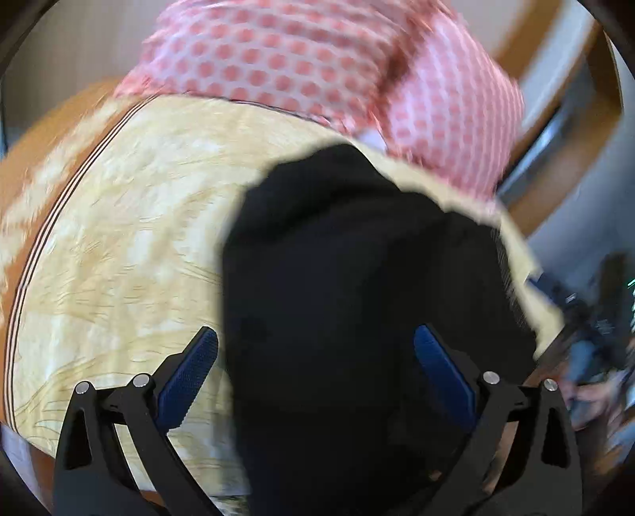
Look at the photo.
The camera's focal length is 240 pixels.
Q1. Say how far point [456, 416] is from the yellow bedspread at [119, 238]. Report lengths in cm. Return JSON.
A1. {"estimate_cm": 21.9}

Q2. What distance is the polka-dot pillows at [318, 64] from the camera at in cm? Return JSON.
A2. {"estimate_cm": 32.3}

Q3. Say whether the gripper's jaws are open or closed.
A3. The gripper's jaws are open.

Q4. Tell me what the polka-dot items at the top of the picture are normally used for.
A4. They are pillows, normally used for resting the head on while lying down.

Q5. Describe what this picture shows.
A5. A gripper with blue-padded jaws is held over a black piece of cloth lying on a yellow patterned bedspread, with two pink polka-dot pillows behind it.

Q6. Please report the distance between the lens and the yellow bedspread at [119, 238]. Report lengths in cm. Return JSON.
A6. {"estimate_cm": 13.7}

Q7. Which is closest to the camera between point [255, 88] and point [242, 428]? Return JSON.
A7. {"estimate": "point [242, 428]"}

